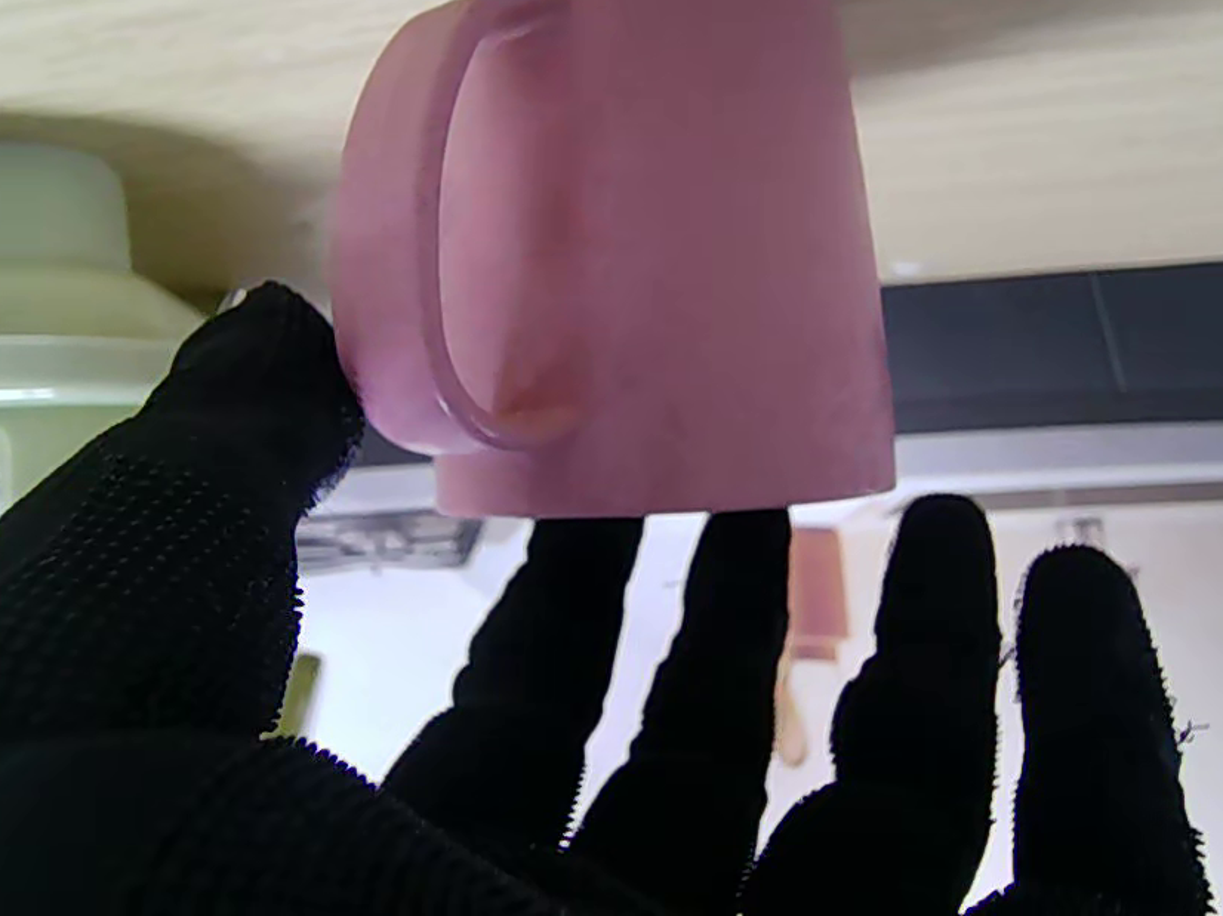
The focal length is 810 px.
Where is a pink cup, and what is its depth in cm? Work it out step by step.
Pixel: (609, 292)
Opposite edges: (337, 240), (862, 184)
Apparent span = √((862 - 337)² + (240 - 184)²) = 528 px
True span ≈ 7.2 cm
Depth = focal length · true span / apparent span = 810 · 7.2 / 528 = 11.0 cm
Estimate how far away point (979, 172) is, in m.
0.261
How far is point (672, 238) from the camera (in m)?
0.102
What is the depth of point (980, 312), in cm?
48.9
